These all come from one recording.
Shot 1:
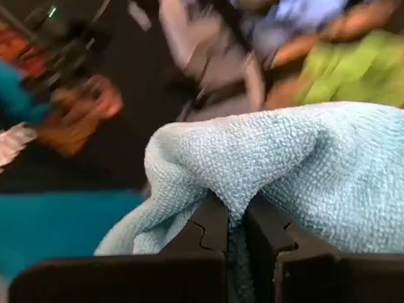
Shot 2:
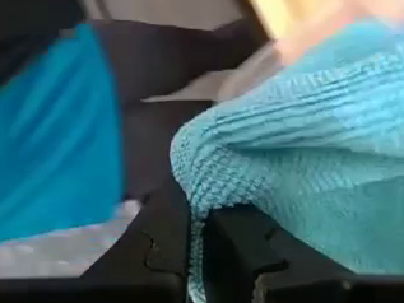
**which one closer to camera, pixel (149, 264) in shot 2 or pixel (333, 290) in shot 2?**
Pixel (333, 290) in shot 2

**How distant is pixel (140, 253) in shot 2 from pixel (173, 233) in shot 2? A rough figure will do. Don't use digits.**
Nine millimetres

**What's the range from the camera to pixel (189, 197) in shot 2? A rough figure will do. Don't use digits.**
Eighty-nine millimetres

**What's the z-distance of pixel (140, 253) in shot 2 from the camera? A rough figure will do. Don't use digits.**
Sixty-five millimetres

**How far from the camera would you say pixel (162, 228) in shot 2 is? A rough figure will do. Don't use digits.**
Seventy-four millimetres

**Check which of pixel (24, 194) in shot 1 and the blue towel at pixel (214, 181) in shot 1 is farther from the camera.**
Pixel (24, 194) in shot 1

